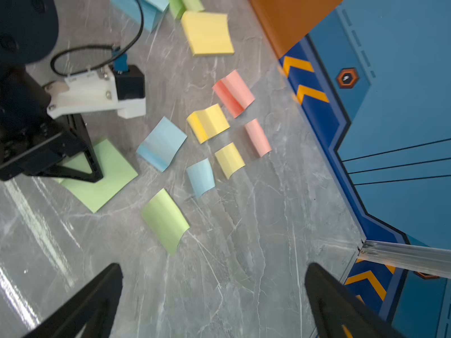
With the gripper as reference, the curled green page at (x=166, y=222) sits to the left.
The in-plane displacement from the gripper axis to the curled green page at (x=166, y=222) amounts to 8.0 cm to the left and 12.9 cm down.
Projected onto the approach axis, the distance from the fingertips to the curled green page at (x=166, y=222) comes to 17.4 cm.
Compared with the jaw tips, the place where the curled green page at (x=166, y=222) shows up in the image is higher.
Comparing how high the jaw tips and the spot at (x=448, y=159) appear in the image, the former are lower.
